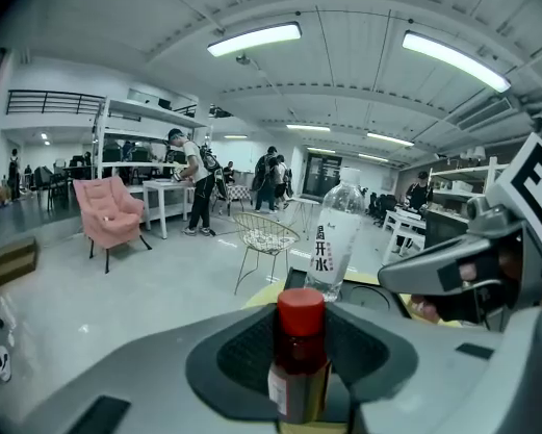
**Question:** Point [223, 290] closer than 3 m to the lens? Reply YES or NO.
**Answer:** YES.

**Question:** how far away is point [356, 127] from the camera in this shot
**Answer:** About 3.87 m.

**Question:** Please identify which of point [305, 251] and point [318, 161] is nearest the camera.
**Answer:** Point [305, 251].

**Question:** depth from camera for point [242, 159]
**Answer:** About 5.61 m.

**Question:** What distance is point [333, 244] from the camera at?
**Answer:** About 0.20 m.

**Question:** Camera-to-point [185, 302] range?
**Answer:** About 1.15 m.

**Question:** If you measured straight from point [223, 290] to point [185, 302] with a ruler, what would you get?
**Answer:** About 0.34 m.

